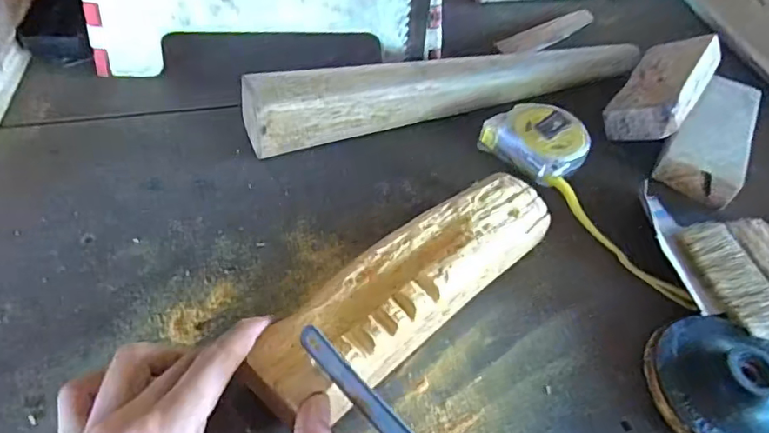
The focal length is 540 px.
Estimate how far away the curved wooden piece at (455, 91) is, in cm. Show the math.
Edges: (240, 99), (635, 66)
True size ≈ 32.9 cm
Size in pixels = √((635 - 240)² + (99 - 66)²) = 396 px
Depth = focal length × true size / size in pixels = 540 × 32.9 / 396 = 44.9 cm
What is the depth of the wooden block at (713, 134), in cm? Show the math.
Edges: (741, 83), (687, 197)
True size ≈ 10.5 cm
Size in pixels = √((741 - 687)² + (197 - 83)²) = 126 px
Depth = focal length × true size / size in pixels = 540 × 10.5 / 126 = 45.0 cm
